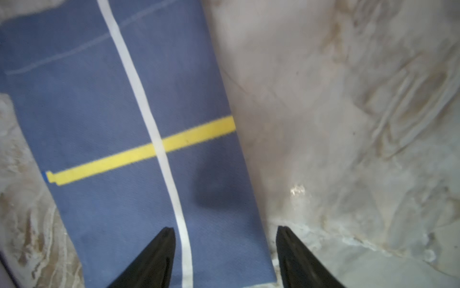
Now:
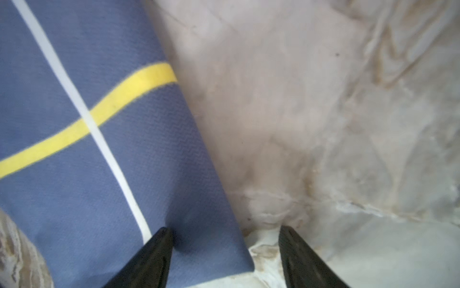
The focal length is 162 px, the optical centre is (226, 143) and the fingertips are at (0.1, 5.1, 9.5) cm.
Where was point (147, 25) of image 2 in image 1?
[222, 92]
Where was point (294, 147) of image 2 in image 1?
[316, 191]
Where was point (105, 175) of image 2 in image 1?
[159, 190]
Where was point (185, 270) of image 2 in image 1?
[221, 280]
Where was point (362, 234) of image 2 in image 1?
[360, 262]
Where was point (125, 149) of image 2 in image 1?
[185, 173]
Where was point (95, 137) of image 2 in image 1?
[160, 159]
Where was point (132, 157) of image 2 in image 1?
[190, 180]
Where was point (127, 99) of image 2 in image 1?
[199, 138]
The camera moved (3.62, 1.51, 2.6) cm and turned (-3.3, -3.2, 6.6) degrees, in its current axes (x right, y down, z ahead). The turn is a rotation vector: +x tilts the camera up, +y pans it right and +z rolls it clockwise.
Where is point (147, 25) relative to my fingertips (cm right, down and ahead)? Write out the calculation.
Same point in image 1: (222, 92)
Lens distortion: small
Without the rotation = (222, 92) rotated by (3.3, 3.2, -6.6) degrees = (225, 82)
Disparity in x = 225 - 147 = 78 px
Pixels from centre = 225 - 226 = -1 px
Depth = (focal length · move right - pixels from centre · move ahead) / disparity = (162 · 3.62 - (-1) · 2.6) / 78 = (586.44 - (-2.6)) / 78 = 589.04 / 78 = 7.6 cm
Right of the camera ≈ -3.7 cm
Down from the camera ≈ -5.1 cm
From the fingertips = (right, down, depth) - fingertips = (-3.7, -5.1, 7.6) - (0.1, 5.1, 9.5) = (-3.8, -10.2, -1.9) cm
Between the fingers? no
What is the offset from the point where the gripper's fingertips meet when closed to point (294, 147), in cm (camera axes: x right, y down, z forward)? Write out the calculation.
Same point in image 1: (316, 191)
Lens distortion: small
Without the rotation = (316, 191) rotated by (3.3, 3.2, -6.6) degrees = (331, 171)
Disparity in x = 331 - 294 = 37 px
Pixels from centre = 331 - 226 = 105 px
Depth = (focal length · move right - pixels from centre · move ahead) / disparity = (162 · 3.62 - 105 · 2.6) / 37 = (586.44 - 273) / 37 = 313.44 / 37 = 8.5 cm
Right of the camera = (x - centre x) · depth / focal length = (294 - 226) · 8.5 / 162 = 3.6 cm
Down from the camera = (y - centre y) · depth / focal length = (147 - 143) · 8.5 / 162 = 0.2 cm
From the fingertips = (right, down, depth) - fingertips = (3.6, 0.2, 8.5) - (0.1, 5.1, 9.5) = (3.5, -4.9, -1.0) cm
Between the fingers? no
